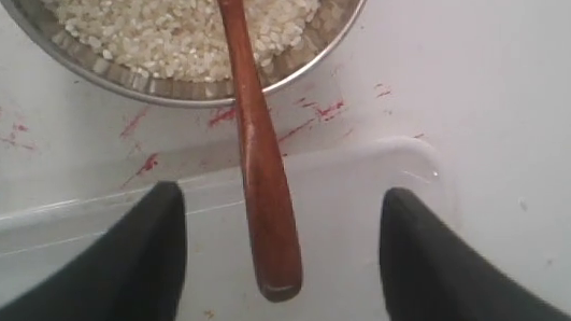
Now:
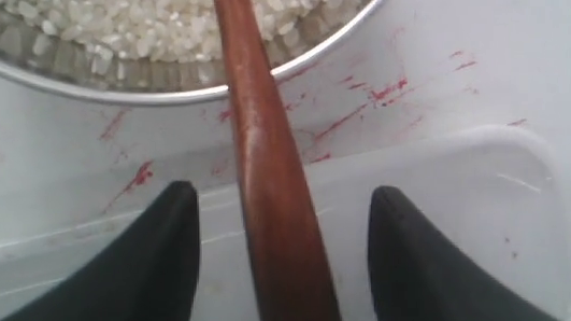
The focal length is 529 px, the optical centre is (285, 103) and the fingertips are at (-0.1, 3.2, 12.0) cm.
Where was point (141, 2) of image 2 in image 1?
[171, 41]
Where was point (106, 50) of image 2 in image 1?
[145, 71]
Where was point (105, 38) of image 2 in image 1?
[145, 63]
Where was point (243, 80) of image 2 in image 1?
[245, 95]
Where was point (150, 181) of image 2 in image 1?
[155, 168]
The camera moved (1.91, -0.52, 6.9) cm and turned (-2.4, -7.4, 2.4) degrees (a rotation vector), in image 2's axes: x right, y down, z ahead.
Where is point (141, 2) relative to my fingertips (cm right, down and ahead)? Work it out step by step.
In image 1: (171, 41)
Lens distortion: small
Without the rotation = (171, 41) rotated by (2.4, 7.4, -2.4) degrees = (238, 23)
Parallax in x = 238 - 141 = 97 px
Pixels from centre = 238 - 285 = -47 px
Depth = (focal length * move right - pixels from centre * move ahead) / parallax = (529 * 1.91 - (-47) * 6.9) / 97 = (1010.39 - (-324.3)) / 97 = 1334.69 / 97 = 13.8 cm
Right of the camera = (x - centre x) * depth / focal length = (141 - 285) * 13.8 / 529 = -3.8 cm
Down from the camera = (y - centre y) * depth / focal length = (2 - 103) * 13.8 / 529 = -2.6 cm
Offset = (right, down, depth) - fingertips = (-3.8, -2.6, 13.8) - (-0.1, 3.2, 12.0) = (-3.7, -5.8, 1.8) cm
Would the fingertips close on that exact spot? no
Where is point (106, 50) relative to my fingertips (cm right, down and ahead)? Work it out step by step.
In image 1: (145, 71)
Lens distortion: small
Without the rotation = (145, 71) rotated by (2.4, 7.4, -2.4) degrees = (214, 54)
Parallax in x = 214 - 106 = 108 px
Pixels from centre = 214 - 285 = -71 px
Depth = (focal length * move right - pixels from centre * move ahead) / parallax = (529 * 1.91 - (-71) * 6.9) / 108 = (1010.39 - (-489.9)) / 108 = 1500.29 / 108 = 13.9 cm
Right of the camera = (x - centre x) * depth / focal length = (106 - 285) * 13.9 / 529 = -4.7 cm
Down from the camera = (y - centre y) * depth / focal length = (50 - 103) * 13.9 / 529 = -1.4 cm
Offset = (right, down, depth) - fingertips = (-4.7, -1.4, 13.9) - (-0.1, 3.2, 12.0) = (-4.6, -4.6, 1.9) cm
Would the fingertips close on that exact spot? no
